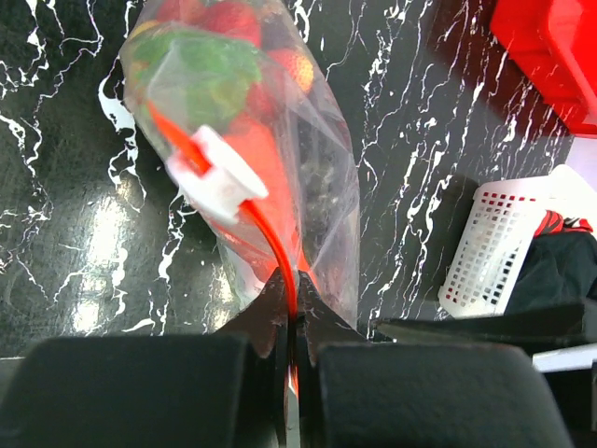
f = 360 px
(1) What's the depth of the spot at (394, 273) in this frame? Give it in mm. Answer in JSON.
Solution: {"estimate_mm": 467}
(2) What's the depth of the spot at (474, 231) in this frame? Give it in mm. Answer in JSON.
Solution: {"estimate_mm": 513}
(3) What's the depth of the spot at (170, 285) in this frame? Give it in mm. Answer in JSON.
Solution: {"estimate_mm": 290}
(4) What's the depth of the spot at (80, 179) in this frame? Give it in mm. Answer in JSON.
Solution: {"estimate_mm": 234}
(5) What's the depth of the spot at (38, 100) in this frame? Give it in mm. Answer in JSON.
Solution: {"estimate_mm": 211}
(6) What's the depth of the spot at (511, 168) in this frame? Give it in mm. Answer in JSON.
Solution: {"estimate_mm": 585}
